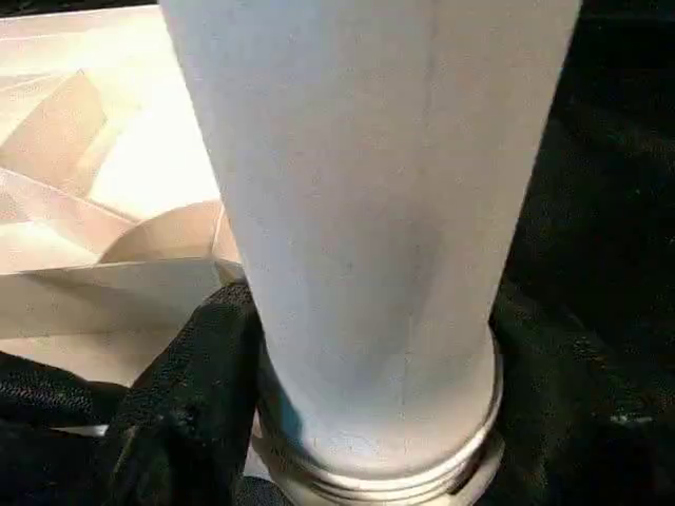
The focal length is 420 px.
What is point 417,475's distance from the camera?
0.08m

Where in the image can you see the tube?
[369, 212]
